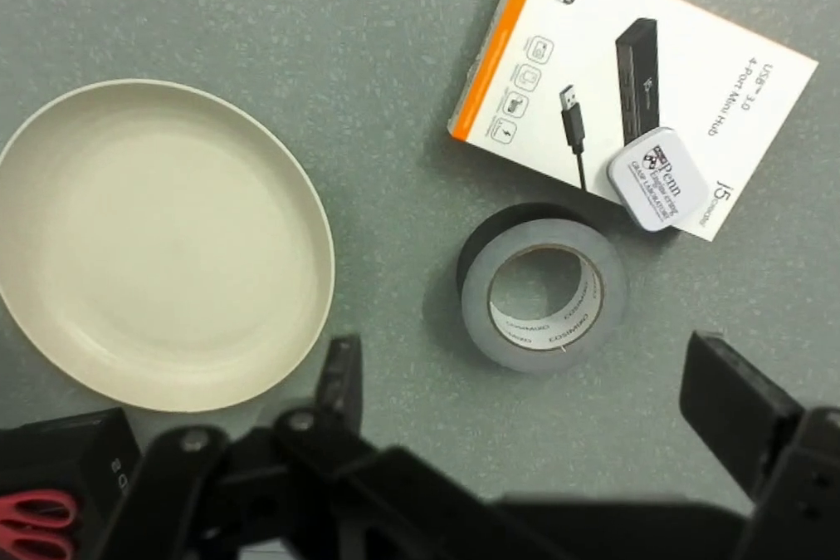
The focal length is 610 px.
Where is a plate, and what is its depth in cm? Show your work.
Position in the image: (161, 253)
Opposite edges: (13, 136), (305, 355)
Apparent size = √((305 - 13)² + (355 - 136)²) = 365 px
Physical size ≈ 25.2 cm
Distance from the camera = focal length × physical size / apparent size = 610 × 25.2 / 365 = 42.1 cm
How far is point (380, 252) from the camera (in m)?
0.47
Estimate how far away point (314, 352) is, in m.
0.50
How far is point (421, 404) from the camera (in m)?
0.52
